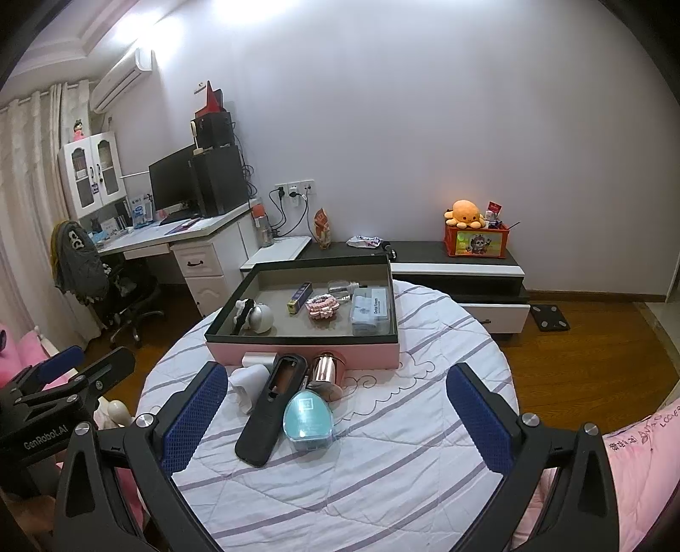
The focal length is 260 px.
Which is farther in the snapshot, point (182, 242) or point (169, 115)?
point (169, 115)

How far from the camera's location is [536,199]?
1.120 m

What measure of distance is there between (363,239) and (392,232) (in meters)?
0.174

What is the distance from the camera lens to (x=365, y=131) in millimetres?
1197

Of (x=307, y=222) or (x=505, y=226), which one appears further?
(x=307, y=222)

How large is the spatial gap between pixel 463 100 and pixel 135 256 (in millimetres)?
2112

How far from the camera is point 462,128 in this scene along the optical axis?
1.056 meters

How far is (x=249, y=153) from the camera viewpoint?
1.380m

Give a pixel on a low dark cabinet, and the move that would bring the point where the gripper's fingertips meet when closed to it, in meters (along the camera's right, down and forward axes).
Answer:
[418,253], offset (0.432, -0.230, 1.176)

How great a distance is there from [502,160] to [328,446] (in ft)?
4.987

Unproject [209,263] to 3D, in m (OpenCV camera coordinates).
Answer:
(-0.629, -0.138, 1.207)

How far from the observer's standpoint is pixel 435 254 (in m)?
1.279

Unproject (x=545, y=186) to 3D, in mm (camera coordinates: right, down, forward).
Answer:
(1218, -606, 1062)

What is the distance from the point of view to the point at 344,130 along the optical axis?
1215mm

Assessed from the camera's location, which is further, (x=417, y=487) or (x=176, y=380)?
(x=176, y=380)

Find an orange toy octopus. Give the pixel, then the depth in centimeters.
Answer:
[464, 213], 112.2 centimeters

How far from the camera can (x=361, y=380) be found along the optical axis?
0.327m

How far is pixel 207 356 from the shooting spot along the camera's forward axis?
39.5 centimetres

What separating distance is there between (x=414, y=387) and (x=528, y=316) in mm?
1496
